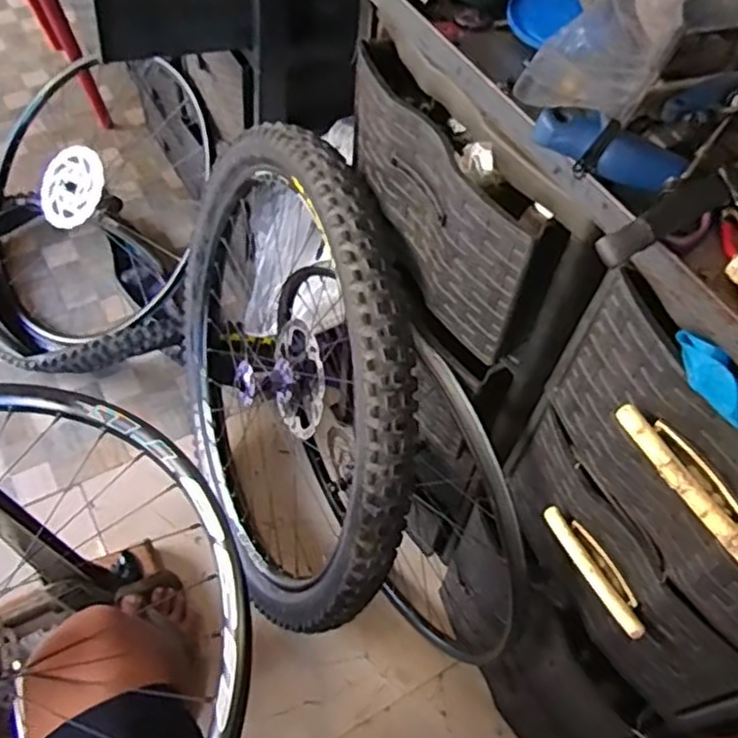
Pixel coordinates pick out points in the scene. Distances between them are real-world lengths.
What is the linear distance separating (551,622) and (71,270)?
1226mm

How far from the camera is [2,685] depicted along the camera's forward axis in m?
0.607

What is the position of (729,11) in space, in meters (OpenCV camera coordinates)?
(0.309, -0.306, 0.587)

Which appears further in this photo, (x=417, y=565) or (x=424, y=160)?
(x=417, y=565)

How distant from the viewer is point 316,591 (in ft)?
2.780

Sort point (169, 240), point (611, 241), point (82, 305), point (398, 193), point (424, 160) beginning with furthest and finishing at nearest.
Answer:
point (169, 240) > point (82, 305) > point (398, 193) > point (424, 160) > point (611, 241)

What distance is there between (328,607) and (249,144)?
60.3 centimetres

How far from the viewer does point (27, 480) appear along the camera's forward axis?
125.1 cm

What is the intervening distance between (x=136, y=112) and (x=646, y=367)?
172.3cm

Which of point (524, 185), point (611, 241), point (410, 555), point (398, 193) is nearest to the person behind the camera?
point (611, 241)

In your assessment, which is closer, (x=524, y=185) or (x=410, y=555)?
(x=524, y=185)

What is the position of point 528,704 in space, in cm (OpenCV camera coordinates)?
(22.9, 47.9, 96.6)

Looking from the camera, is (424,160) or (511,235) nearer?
(511,235)

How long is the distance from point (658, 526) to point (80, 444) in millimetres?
1061

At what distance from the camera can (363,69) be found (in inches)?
27.46

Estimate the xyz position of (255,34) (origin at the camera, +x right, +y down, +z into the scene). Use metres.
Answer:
(-0.161, -0.475, 0.990)

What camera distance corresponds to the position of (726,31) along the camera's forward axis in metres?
0.603

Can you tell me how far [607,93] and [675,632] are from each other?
46.2 centimetres

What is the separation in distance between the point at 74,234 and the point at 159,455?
1.037 metres

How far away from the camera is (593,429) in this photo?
605mm

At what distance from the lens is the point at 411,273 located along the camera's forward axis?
74.3 centimetres

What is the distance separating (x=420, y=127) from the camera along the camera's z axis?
2.072ft

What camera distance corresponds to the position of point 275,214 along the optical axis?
1.096m
